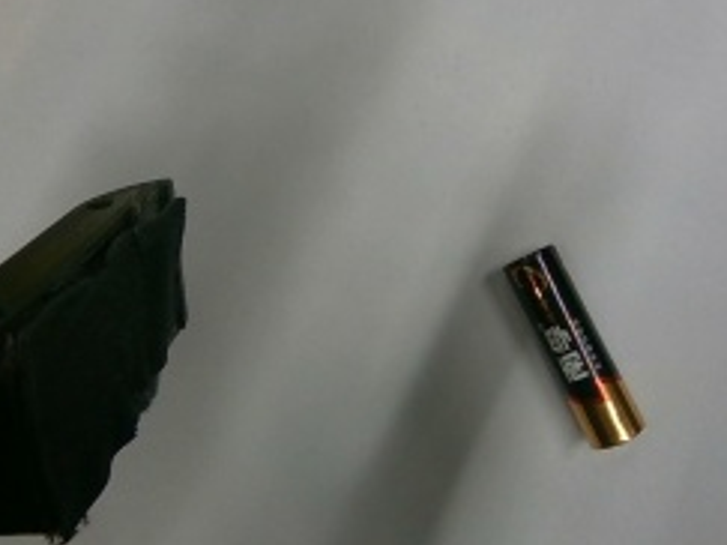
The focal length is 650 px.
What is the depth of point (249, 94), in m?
0.180
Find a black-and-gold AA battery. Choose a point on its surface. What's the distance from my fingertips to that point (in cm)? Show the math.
Where the fingertips would meet: pixel (461, 235), depth ≈ 11.4 cm
Black-and-gold AA battery: pixel (602, 405), depth ≈ 15.2 cm
Ahead = object depth − fingertip depth = 15.2 − 11.4 = 3.8 cm
Right of the fingertips ≈ 3.6 cm
Down from the fingertips ≈ 4.3 cm
Straight-line distance = √(ahead² + right² + down²) = √(3.8² + 3.6² + 4.3²) = 6.8 cm
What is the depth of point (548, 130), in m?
0.176
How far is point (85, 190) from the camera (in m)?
0.176
